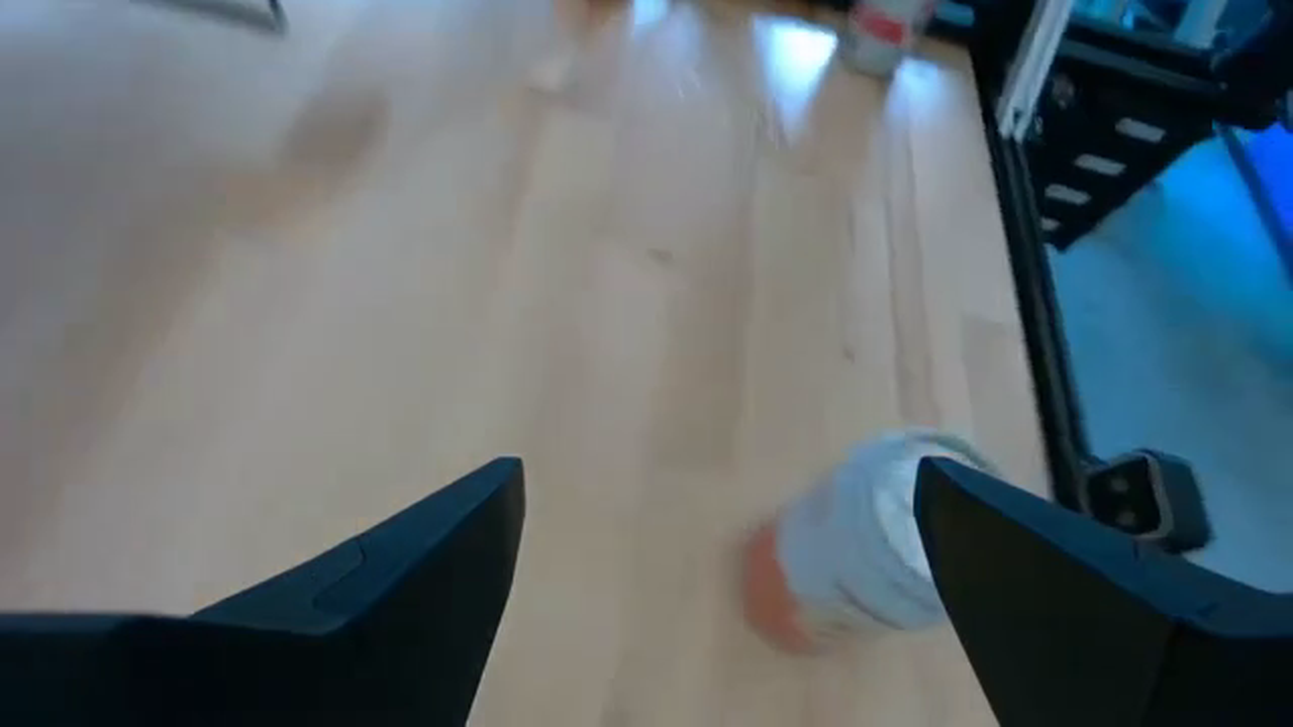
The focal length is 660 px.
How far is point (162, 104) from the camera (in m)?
0.368
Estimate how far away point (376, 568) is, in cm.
6.8
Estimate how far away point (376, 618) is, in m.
0.064
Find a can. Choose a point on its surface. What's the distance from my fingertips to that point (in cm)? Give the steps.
Where the fingertips would meet: at (713, 485), depth ≈ 11.0 cm
Can: at (837, 582), depth ≈ 22.2 cm
Ahead = object depth - fingertip depth = 22.2 - 11.0 = 11.2 cm
Right of the fingertips ≈ 5.3 cm
Down from the fingertips ≈ 5.3 cm
Straight-line distance = √(ahead² + right² + down²) = √(11.2² + 5.3² + 5.3²) = 13.5 cm
